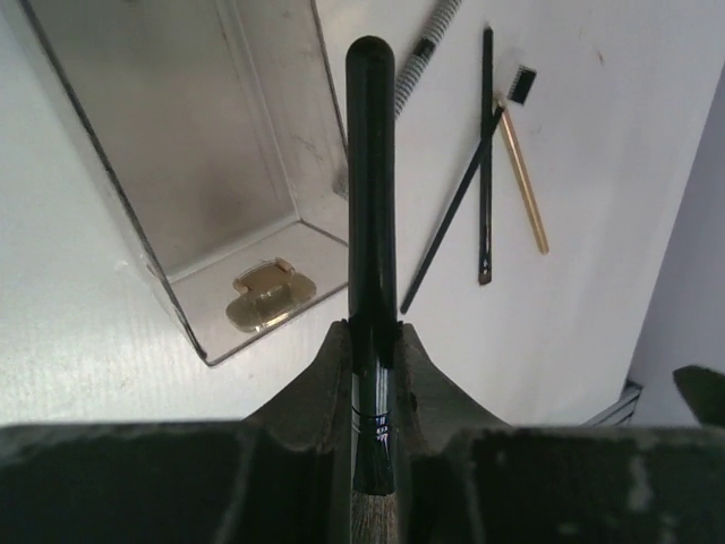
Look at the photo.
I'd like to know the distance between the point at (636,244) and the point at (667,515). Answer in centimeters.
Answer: 56.7
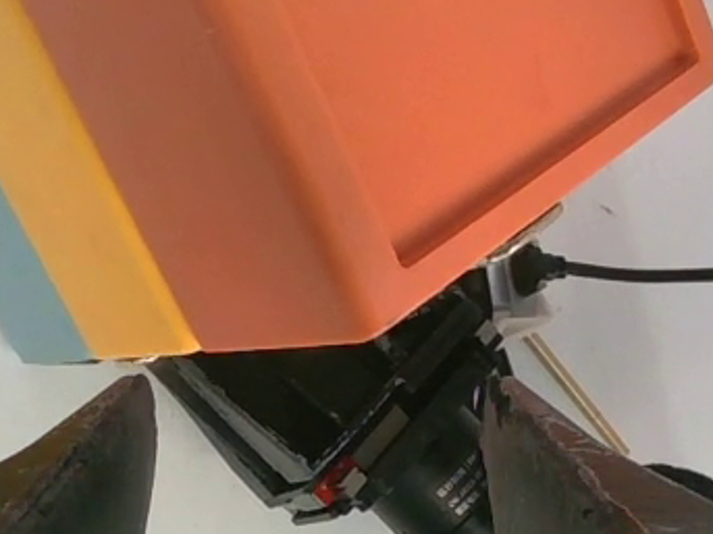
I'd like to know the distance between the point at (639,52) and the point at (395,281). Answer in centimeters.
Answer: 11.3
